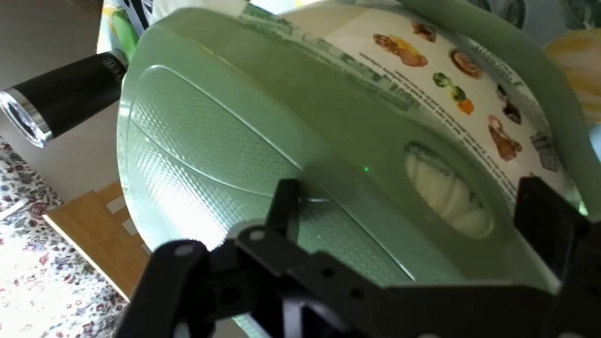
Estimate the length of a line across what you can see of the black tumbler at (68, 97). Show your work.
Real span ≈ 8.6 cm
Edge pixels: (56, 68), (79, 123)
Span in pixels = √((79 − 56)² + (123 − 68)²) = 60 px
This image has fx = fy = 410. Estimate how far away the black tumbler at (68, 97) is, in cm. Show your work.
Distance from the camera = focal length × real span / span in pixels = 410 × 8.6 / 60 = 58.8 cm
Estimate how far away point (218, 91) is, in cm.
16.1
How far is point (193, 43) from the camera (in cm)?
16.4
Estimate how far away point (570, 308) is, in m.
0.077
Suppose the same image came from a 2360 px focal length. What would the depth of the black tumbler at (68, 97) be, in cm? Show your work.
Distance from the camera = focal length × real span / span in pixels = 2360 × 8.6 / 60 = 338.3 cm
